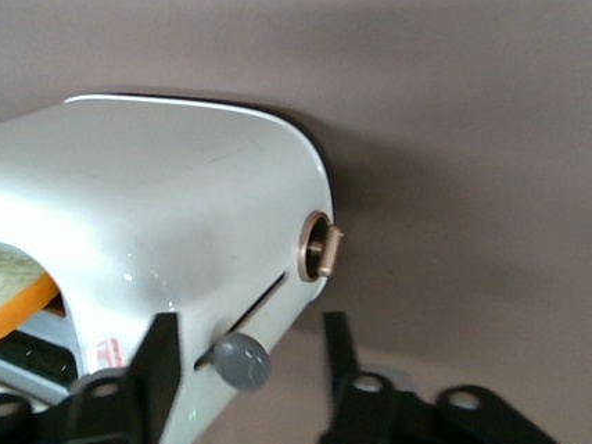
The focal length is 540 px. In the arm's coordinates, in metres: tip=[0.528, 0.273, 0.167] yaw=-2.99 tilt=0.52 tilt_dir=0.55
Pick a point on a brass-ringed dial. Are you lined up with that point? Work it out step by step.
Brass-ringed dial: at (318, 246)
Where the gripper would land: (415, 150)
Gap right in the picture ≈ -0.038 m
Gap up in the picture ≈ -0.047 m
Picture right, in the arm's axes = (cos(yaw), sin(yaw)) = (cos(-2.99), sin(-2.99)) = (-0.989, -0.151)
Picture up, in the arm's axes = (-sin(yaw), cos(yaw)) = (0.151, -0.989)
Move = gap right × picture right + gap up × picture up = -0.038 × (-0.989, -0.151) + (-0.047) × (0.151, -0.989) = (0.030, 0.052) m
Goal = tip + move = (0.528, 0.273) + (0.030, 0.052) = (0.558, 0.325) m
Distance to move = √(0.030² + 0.052²) = 0.060 m
Lined up (within 0.02 m)? 0.060 ≥ 0.02, so no
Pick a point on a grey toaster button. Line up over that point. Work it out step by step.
Grey toaster button: at (241, 360)
Where the gripper would land: (415, 150)
Gap right in the picture ≈ -0.027 m
Gap up in the picture ≈ -0.045 m
Picture right, in the arm's axes = (cos(yaw), sin(yaw)) = (cos(-2.99), sin(-2.99)) = (-0.989, -0.151)
Picture up, in the arm's axes = (-sin(yaw), cos(yaw)) = (0.151, -0.989)
Move = gap right × picture right + gap up × picture up = -0.027 × (-0.989, -0.151) + (-0.045) × (0.151, -0.989) = (0.020, 0.049) m
Goal = tip + move = (0.528, 0.273) + (0.020, 0.049) = (0.548, 0.322) m
Distance to move = √(0.020² + 0.049²) = 0.053 m
Lined up already (within 0.02 m)? 0.053 ≥ 0.02, so no
